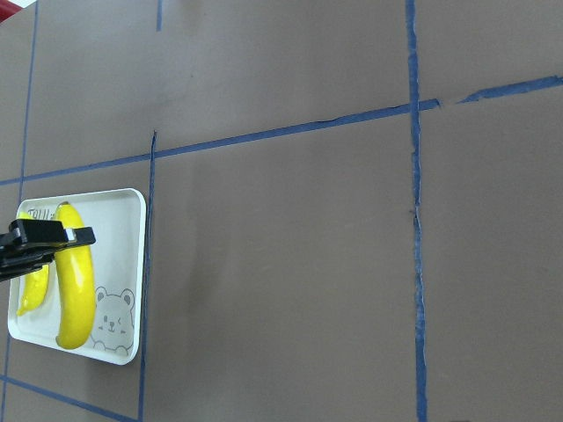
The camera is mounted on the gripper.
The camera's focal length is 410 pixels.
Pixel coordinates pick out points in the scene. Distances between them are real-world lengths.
The estimated distance from point (179, 133) to point (100, 311) is 0.318 m.
When point (179, 133) and point (392, 250) are compared by camera distance, the farther is point (179, 133).
In camera coordinates, point (401, 347) has a depth of 0.407 m.
The z-distance from the camera to point (135, 86) is 0.674 m.
The scene depth at point (22, 81) is 0.888 m.
The scene depth at point (100, 311) is 0.661 m.
The camera's distance to point (515, 29) comes out to 0.381 m.
